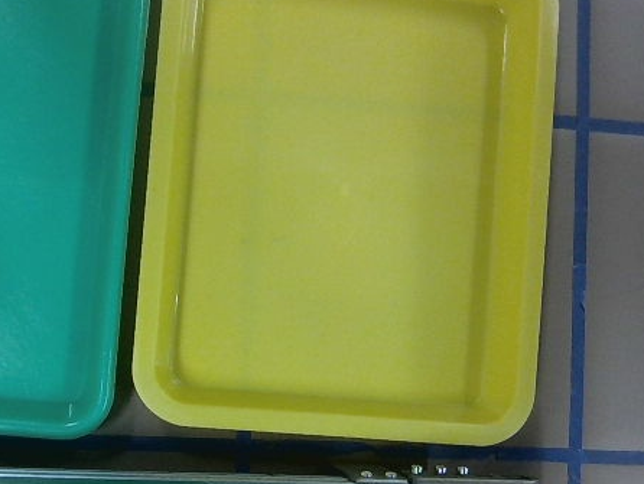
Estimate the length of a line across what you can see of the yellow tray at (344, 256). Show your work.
Physical size ≈ 26.1 cm
Edge pixels: (148, 192), (544, 219)
Apparent size = sqrt((544 - 148)^2 + (219 - 192)^2) = 397 px
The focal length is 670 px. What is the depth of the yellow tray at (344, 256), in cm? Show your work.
Distance = focal length * physical size / apparent size = 670 * 26.1 / 397 = 44.0 cm
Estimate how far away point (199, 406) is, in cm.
42.2
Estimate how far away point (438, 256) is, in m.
0.467
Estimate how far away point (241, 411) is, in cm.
42.4
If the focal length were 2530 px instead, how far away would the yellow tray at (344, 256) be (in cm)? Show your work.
Distance = focal length * physical size / apparent size = 2530 * 26.1 / 397 = 166.3 cm
